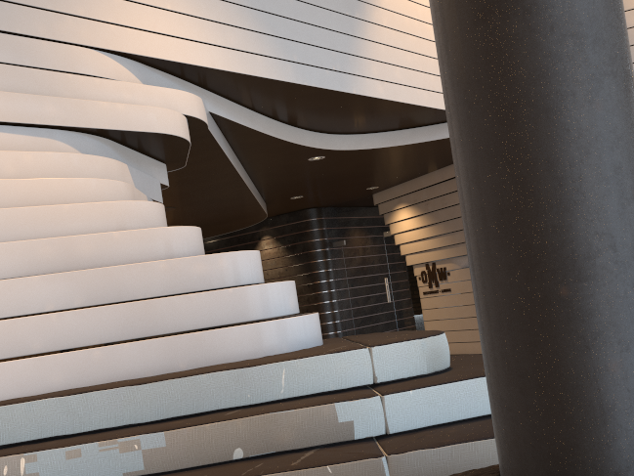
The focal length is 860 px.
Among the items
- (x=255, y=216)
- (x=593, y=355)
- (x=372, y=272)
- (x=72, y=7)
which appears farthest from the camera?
(x=372, y=272)

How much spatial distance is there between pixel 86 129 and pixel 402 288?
954cm

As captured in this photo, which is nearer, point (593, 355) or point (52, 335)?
point (593, 355)

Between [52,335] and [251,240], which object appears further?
[251,240]

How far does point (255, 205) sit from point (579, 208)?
10290 mm

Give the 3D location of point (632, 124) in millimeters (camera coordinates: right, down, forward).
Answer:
(602, -215, 1691)

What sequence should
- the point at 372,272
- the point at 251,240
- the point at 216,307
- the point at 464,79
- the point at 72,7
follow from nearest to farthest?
1. the point at 464,79
2. the point at 216,307
3. the point at 72,7
4. the point at 372,272
5. the point at 251,240

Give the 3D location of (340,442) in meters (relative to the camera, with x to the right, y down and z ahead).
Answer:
(0.09, 0.81, 3.39)

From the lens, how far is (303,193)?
12709mm

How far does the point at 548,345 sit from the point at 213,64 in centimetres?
497

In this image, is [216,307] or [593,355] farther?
[216,307]

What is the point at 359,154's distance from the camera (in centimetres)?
1001

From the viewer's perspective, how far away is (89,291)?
3929mm

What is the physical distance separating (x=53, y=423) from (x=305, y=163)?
6.90m

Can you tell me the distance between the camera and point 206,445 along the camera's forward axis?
10.8ft

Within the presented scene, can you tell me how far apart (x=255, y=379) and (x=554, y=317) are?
2.12m

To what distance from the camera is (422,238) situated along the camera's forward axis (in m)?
13.4

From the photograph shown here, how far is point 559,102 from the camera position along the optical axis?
5.38ft

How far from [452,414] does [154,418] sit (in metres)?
1.22

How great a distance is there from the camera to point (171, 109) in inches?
229

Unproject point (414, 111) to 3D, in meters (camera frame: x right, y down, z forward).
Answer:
(1.00, -1.28, 8.97)

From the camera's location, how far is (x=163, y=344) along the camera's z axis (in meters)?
3.81

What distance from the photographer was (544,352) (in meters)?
1.64
